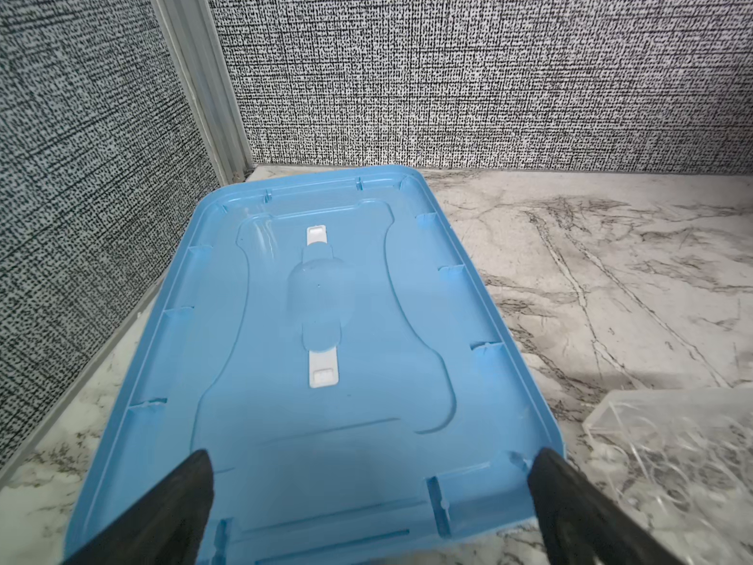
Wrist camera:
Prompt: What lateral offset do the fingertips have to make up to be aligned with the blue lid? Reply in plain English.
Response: Best guess: 2.5 cm left.

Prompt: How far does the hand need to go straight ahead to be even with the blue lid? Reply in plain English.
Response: About 11.2 cm.

